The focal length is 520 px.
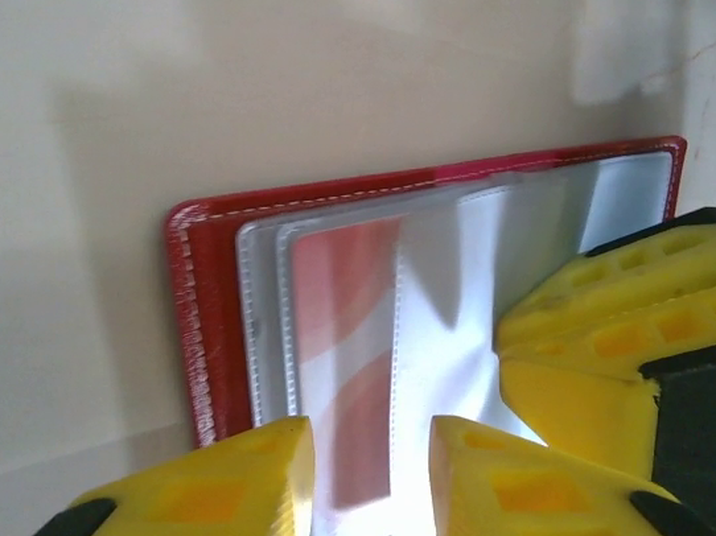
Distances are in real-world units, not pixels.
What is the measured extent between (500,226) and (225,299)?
2.70 inches

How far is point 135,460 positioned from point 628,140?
0.153 metres

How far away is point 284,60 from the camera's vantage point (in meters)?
0.094

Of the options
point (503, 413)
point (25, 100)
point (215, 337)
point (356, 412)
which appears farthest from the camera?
point (503, 413)

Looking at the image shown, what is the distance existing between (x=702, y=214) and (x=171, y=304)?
5.34 inches

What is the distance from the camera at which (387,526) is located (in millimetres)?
146

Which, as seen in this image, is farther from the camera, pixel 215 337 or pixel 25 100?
pixel 215 337

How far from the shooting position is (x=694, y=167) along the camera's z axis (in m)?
0.175

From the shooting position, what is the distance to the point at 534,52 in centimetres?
12.2

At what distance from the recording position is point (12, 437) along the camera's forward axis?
93 millimetres

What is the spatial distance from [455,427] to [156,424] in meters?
0.061

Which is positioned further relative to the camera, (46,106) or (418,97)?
(418,97)

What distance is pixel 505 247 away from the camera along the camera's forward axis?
0.131 metres

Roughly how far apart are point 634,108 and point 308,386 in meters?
0.122

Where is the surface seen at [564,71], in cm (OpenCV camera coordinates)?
(5.3, -5.0, 12.9)

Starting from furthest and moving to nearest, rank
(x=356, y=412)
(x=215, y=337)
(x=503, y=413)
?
1. (x=503, y=413)
2. (x=356, y=412)
3. (x=215, y=337)

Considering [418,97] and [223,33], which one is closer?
[223,33]

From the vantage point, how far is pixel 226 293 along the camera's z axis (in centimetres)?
9.7

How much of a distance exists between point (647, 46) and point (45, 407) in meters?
0.170

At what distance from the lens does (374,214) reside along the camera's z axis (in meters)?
0.107

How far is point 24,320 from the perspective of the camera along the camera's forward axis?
8.7cm

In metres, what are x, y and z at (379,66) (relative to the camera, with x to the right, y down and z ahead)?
(0.004, -0.041, 0.103)

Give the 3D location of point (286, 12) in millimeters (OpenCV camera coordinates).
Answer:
(-13, -46, 91)
